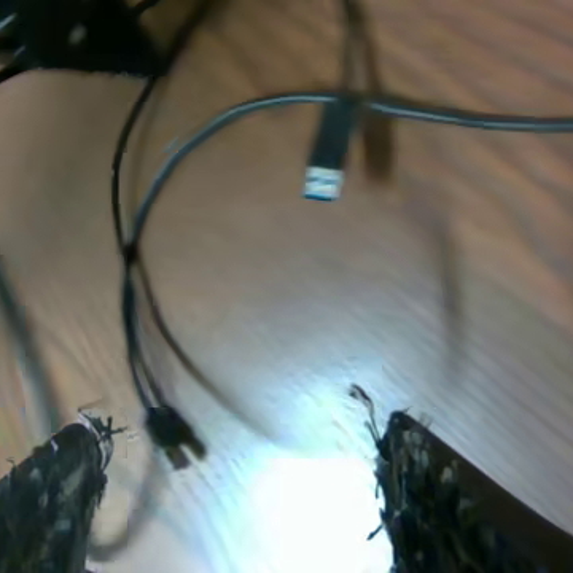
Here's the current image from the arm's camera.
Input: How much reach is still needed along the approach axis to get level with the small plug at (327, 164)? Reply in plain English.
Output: The forward distance from the fingertips along the gripper's axis to the small plug at (327, 164) is 15.2 centimeters.
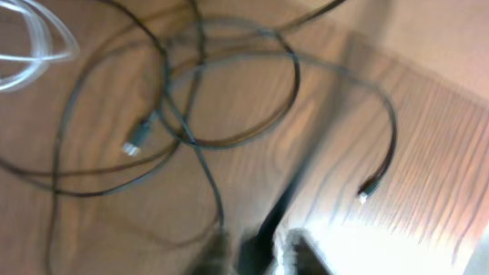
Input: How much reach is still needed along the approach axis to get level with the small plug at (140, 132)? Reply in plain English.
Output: The forward distance from the fingertips along the gripper's axis to the small plug at (140, 132) is 24.7 centimeters.
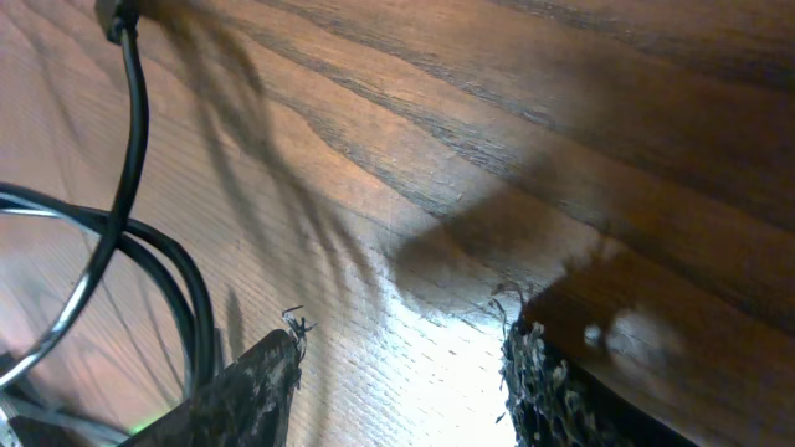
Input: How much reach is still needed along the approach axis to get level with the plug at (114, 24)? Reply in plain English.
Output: The forward distance from the fingertips along the gripper's axis to the plug at (114, 24) is 10.6 centimeters.
